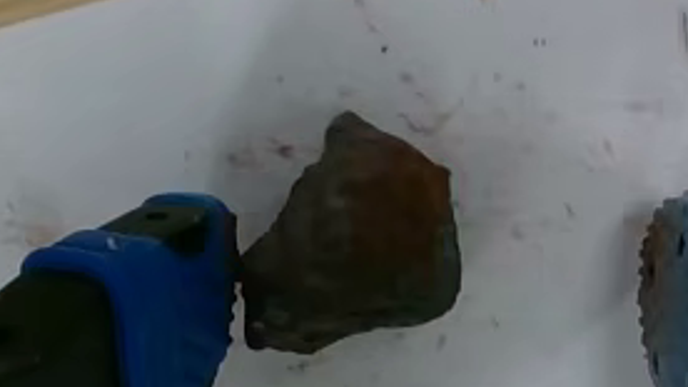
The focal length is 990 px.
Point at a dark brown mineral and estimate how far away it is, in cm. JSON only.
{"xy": [357, 255], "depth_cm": 11.0}
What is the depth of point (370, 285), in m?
0.113
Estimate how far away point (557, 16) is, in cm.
11.1
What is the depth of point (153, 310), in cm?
10.8
